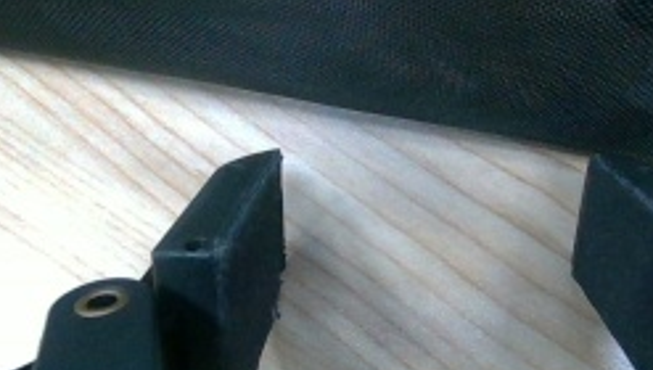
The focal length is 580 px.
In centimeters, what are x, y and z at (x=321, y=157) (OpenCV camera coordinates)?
(-0.1, -0.6, 12.0)

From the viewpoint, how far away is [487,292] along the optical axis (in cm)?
10.4

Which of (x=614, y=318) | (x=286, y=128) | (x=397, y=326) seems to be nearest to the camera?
(x=614, y=318)

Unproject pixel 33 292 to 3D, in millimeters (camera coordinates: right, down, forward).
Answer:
(-54, 20, 111)

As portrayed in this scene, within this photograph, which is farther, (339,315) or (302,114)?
(302,114)

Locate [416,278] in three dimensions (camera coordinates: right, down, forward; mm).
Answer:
(17, 17, 106)

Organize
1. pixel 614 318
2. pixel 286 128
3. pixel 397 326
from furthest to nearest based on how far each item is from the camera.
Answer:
pixel 286 128 > pixel 397 326 > pixel 614 318

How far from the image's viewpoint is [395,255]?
10.9cm

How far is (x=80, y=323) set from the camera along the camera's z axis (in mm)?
62

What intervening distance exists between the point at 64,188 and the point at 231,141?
35 mm

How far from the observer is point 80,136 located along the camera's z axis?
5.02 inches

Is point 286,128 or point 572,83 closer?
point 572,83

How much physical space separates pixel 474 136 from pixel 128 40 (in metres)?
0.074

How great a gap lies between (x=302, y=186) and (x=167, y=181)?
0.091 feet

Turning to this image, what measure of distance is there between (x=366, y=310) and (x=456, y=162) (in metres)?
0.036

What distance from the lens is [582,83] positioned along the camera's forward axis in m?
0.094

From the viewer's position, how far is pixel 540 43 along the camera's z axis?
0.292 ft

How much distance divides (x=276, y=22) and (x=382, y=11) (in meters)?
0.020

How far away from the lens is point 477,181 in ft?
0.376

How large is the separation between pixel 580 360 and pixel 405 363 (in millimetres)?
30

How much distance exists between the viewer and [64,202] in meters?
0.120

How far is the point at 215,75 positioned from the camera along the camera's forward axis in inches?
4.81
